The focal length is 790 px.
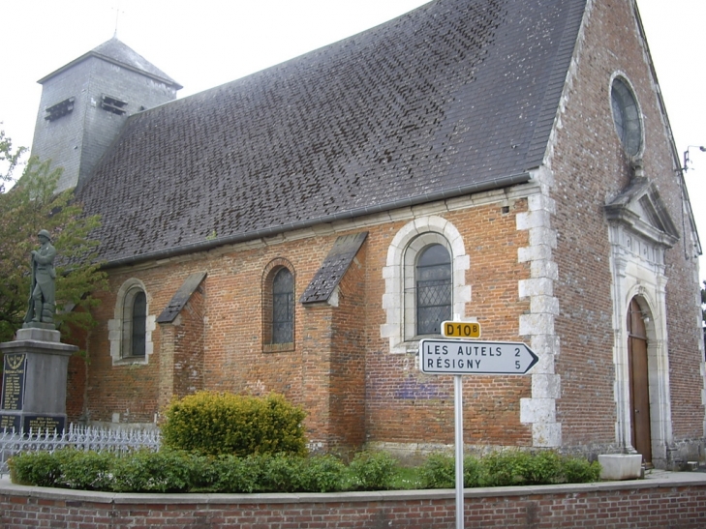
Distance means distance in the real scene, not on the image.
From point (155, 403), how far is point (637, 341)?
10926 mm

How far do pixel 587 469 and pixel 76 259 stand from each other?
14.9 m

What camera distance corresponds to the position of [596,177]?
15.0 meters

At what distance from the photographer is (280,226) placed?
16.3m

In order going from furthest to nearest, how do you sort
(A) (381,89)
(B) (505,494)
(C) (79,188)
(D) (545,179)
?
(C) (79,188) → (A) (381,89) → (D) (545,179) → (B) (505,494)

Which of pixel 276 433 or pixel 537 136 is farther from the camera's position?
pixel 537 136

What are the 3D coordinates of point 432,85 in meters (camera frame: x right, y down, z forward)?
(1.70, -3.83, 16.80)

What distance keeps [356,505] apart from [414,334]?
635 cm

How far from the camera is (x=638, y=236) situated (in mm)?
16153

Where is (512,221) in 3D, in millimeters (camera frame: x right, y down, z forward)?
(2730, -728, 13420)

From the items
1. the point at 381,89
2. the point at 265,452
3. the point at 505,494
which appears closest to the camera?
the point at 505,494

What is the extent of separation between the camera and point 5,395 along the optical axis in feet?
47.8

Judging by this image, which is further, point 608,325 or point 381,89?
point 381,89

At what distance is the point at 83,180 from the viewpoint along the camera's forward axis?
25302 mm

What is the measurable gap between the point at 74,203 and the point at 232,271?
338 inches

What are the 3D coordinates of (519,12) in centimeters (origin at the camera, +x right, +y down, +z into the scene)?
(352, -535, 1662)

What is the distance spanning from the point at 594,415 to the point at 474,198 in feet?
14.2

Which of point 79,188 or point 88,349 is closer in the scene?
point 88,349

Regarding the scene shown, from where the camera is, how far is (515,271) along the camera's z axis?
43.4 feet

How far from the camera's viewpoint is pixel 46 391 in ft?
47.2

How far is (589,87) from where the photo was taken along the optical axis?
15.2 metres

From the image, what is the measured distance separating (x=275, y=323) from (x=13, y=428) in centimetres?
561

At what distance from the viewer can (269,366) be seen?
16532 mm
